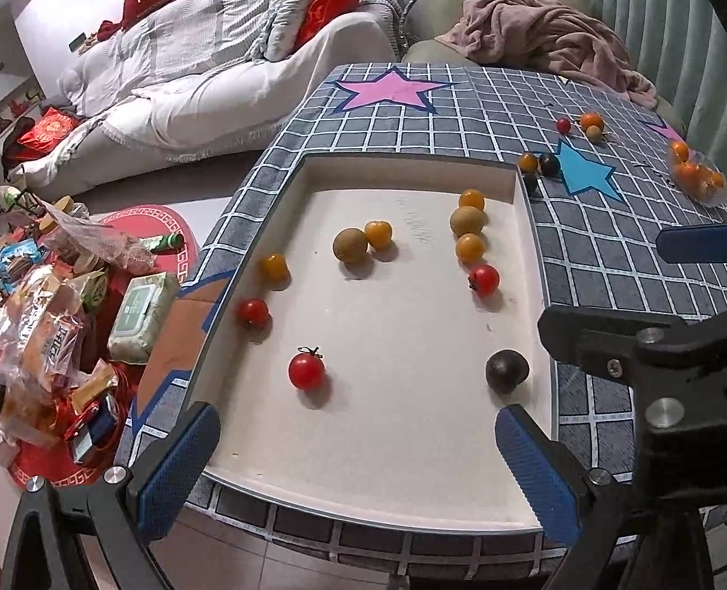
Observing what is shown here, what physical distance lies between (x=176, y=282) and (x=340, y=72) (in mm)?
502

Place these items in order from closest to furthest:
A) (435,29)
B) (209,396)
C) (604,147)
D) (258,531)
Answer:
(258,531)
(209,396)
(604,147)
(435,29)

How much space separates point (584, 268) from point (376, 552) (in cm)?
26.1

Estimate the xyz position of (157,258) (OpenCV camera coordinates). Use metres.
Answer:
(-0.424, -0.080, 0.586)

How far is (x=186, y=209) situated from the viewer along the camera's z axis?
126.4 cm

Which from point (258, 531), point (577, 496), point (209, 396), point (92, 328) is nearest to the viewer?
point (577, 496)

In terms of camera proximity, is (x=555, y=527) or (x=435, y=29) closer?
(x=555, y=527)

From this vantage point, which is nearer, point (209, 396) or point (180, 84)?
point (209, 396)

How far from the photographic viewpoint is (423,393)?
0.629ft

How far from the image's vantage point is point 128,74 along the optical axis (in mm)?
1305

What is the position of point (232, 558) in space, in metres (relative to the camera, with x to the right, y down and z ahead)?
(-0.309, 0.624, 0.557)

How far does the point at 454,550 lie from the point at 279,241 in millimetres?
261

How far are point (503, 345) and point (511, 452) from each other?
12.4cm

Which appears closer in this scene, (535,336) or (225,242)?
(535,336)

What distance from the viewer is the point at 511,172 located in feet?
0.891

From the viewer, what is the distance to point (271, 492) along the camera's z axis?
0.532 ft

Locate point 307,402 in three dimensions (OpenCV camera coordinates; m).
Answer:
(-0.035, 0.066, 0.195)

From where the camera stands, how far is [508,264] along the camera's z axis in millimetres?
241

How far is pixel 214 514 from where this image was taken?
154 millimetres

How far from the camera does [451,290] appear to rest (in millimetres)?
232

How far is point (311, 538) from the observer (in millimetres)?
147

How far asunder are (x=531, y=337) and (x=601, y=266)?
0.114 m

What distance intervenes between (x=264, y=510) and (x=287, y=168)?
1.106ft
